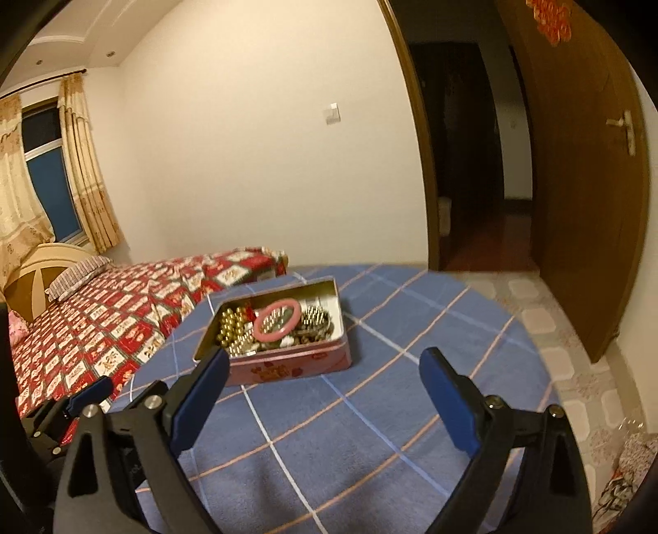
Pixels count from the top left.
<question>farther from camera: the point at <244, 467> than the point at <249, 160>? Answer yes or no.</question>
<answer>No.</answer>
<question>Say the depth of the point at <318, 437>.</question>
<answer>About 8.4 inches.</answer>
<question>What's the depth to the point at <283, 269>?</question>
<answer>Estimated at 30.6 inches.</answer>
